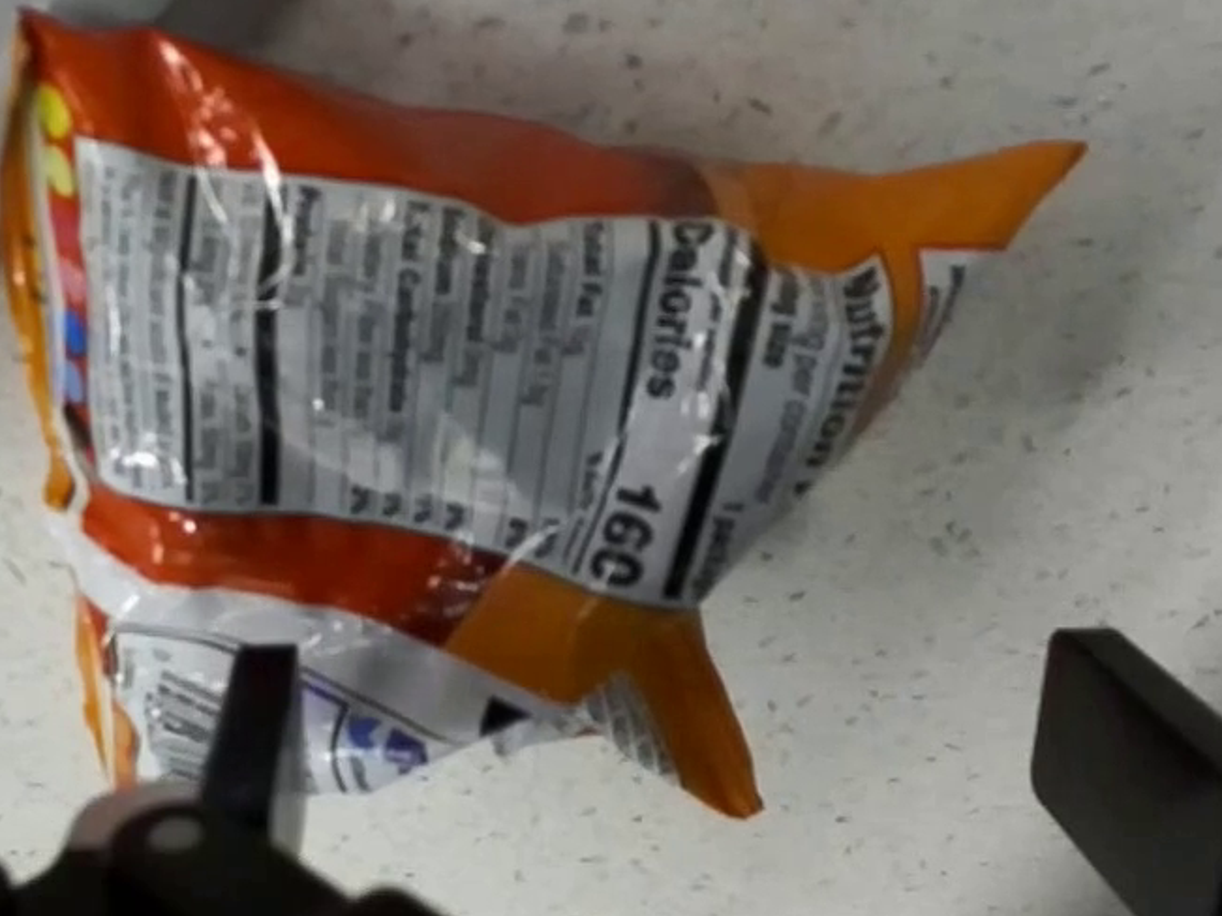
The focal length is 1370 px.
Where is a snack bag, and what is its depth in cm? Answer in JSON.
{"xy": [455, 357], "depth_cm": 14.6}
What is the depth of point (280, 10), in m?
0.16
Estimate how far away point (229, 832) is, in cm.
11.1
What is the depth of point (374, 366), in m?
0.15
